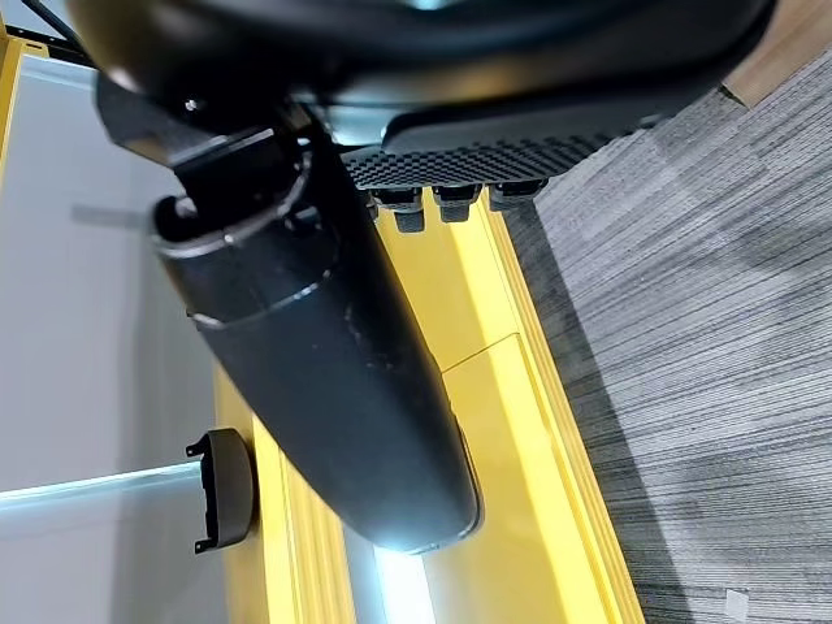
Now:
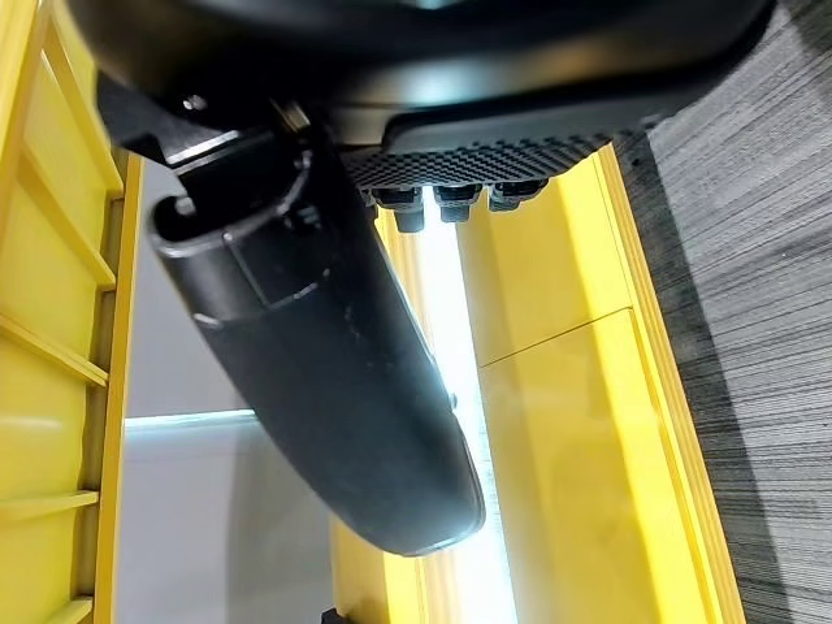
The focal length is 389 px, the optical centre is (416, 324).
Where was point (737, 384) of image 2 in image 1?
[618, 397]
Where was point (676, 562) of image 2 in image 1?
[580, 579]
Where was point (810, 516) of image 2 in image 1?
[694, 516]
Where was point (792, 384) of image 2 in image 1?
[662, 393]
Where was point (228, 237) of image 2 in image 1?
on the gripper
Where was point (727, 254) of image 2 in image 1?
[597, 280]
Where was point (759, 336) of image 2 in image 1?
[631, 352]
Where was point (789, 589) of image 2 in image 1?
[687, 590]
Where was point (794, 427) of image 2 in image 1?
[670, 433]
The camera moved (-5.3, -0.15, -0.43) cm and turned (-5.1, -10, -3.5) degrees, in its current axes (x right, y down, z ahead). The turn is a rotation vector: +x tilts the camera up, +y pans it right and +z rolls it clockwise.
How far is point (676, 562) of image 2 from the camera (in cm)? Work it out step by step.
Same point in image 1: (580, 579)
Lens distortion: small
With the camera's turn undone = (580, 579) rotated by (5.1, 10, 3.5) degrees = (639, 564)
Shift in x = 639 - 676 = -37 px
Pixels from centre = 639 - 416 = 223 px
Depth = (focal length * move right - pixels from centre * move ahead) / shift = (389 * (-5.3) - 223 * (-0.43)) / (-37) = (-2061.7 - (-95.89)) / (-37) = -1965.81 / (-37) = 53.1 cm
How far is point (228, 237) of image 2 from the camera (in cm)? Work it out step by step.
Same point in image 1: it moves with the camera, so can't triangulate
Depth: about 5.3 cm
